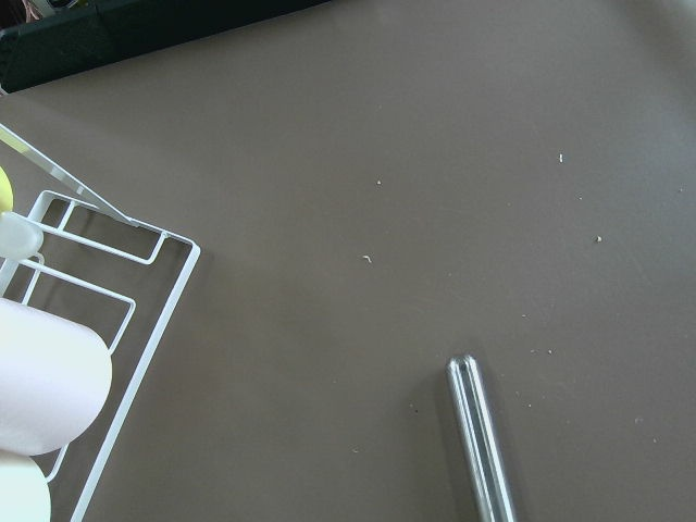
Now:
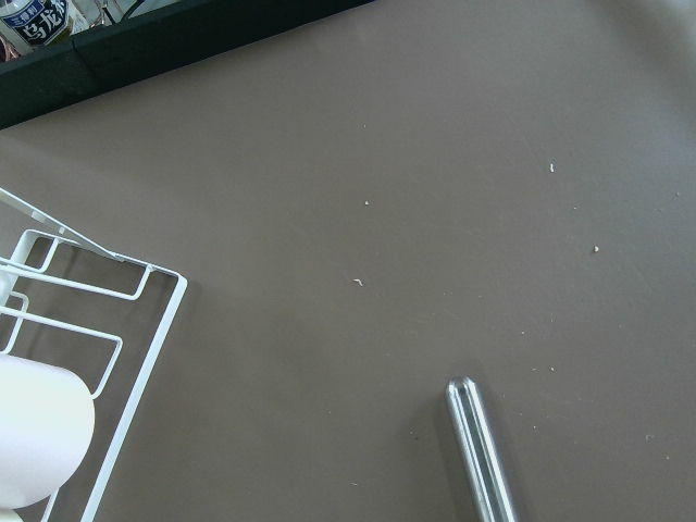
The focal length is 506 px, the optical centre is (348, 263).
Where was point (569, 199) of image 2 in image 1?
[575, 189]
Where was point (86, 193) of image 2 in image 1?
[103, 157]
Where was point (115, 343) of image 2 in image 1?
[129, 304]
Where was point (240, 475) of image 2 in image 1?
[246, 438]
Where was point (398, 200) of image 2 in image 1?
[410, 181]
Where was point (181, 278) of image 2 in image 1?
[194, 246]
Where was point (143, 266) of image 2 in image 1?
[157, 233]
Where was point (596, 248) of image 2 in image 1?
[598, 238]
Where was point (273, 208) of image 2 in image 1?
[287, 182]
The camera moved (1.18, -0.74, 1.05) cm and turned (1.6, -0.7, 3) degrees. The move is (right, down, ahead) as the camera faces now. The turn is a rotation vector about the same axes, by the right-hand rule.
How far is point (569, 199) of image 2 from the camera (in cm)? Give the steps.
Same point in image 1: (575, 189)
Lens distortion: small
Without the rotation = (575, 189) rotated by (-1.6, 0.7, -3) degrees = (578, 191)
Shift in x = 578 - 569 = 9 px, too small to triangulate
Estimated depth ~ 38.7 cm
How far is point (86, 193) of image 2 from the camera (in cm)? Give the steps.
Same point in image 1: (103, 157)
Lens distortion: small
Without the rotation = (103, 157) rotated by (-1.6, 0.7, -3) degrees = (107, 185)
Shift in x = 107 - 86 = 21 px
Pixels from centre = 107 - 348 = -241 px
Depth = (focal length * move right - pixels from centre * move ahead) / shift = (506 * 1.18 - (-241) * 1.05) / 21 = (597.08 - (-253.05)) / 21 = 850.13 / 21 = 40.5 cm
